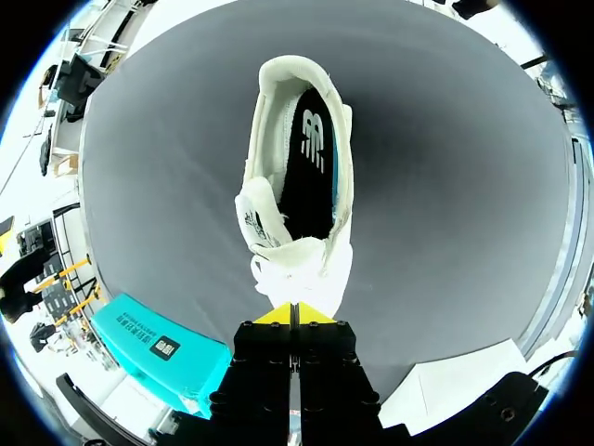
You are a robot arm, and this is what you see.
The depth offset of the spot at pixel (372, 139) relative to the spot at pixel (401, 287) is -3.9 cm.
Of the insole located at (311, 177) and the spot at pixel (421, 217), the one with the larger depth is the spot at pixel (421, 217).
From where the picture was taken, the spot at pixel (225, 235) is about 26.4 cm away.
